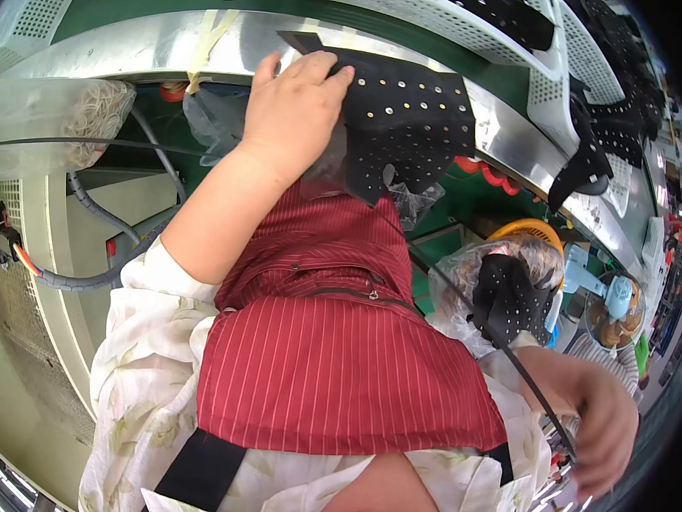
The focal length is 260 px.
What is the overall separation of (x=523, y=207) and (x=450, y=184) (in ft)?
1.51

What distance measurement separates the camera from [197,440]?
0.377 feet

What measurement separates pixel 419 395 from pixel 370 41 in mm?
341

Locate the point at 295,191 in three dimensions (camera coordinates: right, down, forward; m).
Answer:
(-0.089, -0.129, 0.510)

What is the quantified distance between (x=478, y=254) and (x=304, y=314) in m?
0.47

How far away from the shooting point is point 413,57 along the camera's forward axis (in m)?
0.23

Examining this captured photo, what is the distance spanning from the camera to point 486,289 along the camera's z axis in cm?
53.8

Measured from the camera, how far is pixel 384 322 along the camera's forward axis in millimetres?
220

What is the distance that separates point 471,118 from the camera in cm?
24.0

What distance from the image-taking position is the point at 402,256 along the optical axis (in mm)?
523

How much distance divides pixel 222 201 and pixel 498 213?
1147mm

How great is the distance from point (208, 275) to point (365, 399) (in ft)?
0.55

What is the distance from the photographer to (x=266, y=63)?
0.604 ft

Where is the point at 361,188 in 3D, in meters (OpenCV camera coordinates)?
(0.036, -0.115, 0.437)

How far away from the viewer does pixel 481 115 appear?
0.890 ft

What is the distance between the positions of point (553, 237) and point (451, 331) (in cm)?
47.1

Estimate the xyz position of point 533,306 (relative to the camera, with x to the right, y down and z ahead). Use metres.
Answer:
(0.422, 0.107, 0.449)

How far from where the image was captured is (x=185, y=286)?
7.78 inches
